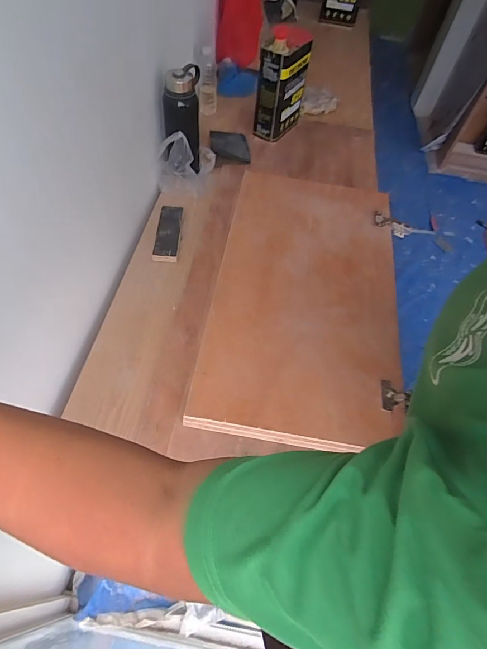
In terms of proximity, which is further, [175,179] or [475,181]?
[475,181]

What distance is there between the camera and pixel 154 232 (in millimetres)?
915

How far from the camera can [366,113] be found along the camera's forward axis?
1.32m

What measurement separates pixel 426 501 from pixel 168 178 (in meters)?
1.02

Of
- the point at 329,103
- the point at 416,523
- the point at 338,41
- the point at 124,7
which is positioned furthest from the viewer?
the point at 338,41

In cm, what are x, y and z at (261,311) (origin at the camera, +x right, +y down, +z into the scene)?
(3.9, -2.7, 79.9)

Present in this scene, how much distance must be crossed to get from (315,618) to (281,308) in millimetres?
655

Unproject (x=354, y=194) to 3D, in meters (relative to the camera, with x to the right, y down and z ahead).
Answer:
(0.307, -0.358, 1.028)

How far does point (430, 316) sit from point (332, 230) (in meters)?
0.95

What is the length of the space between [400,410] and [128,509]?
1.949ft

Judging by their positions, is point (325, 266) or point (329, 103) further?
point (329, 103)

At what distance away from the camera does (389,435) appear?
26.49 inches

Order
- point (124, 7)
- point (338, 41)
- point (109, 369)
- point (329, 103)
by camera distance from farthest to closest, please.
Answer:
1. point (338, 41)
2. point (329, 103)
3. point (124, 7)
4. point (109, 369)

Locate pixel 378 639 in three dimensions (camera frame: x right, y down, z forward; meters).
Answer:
(0.057, 0.134, 0.158)

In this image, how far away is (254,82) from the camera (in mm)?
1337

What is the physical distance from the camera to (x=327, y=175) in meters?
1.09

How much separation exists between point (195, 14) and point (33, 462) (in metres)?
1.44

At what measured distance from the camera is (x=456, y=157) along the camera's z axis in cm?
215.7

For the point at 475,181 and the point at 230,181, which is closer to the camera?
the point at 230,181

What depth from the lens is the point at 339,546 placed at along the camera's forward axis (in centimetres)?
17.8

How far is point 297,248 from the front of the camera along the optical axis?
2.949 feet

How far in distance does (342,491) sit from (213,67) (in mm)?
1289

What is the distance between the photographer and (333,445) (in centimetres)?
66.4
